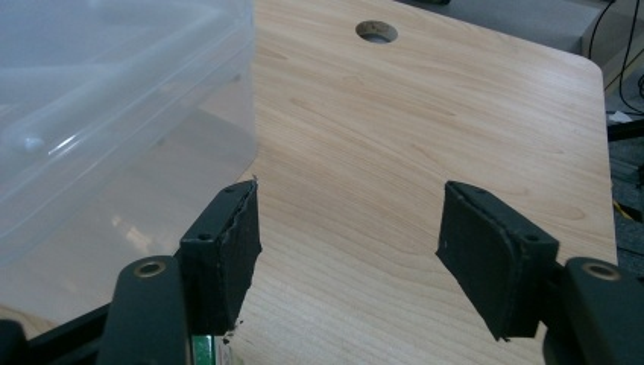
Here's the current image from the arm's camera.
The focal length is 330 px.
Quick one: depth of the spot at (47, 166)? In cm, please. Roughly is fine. 11 cm
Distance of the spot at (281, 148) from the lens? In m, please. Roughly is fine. 0.27 m
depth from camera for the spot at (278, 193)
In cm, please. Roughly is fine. 24 cm
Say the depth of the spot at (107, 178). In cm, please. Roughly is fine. 13 cm
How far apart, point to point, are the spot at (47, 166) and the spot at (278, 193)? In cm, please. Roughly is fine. 15 cm
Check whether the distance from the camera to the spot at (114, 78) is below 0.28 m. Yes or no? yes
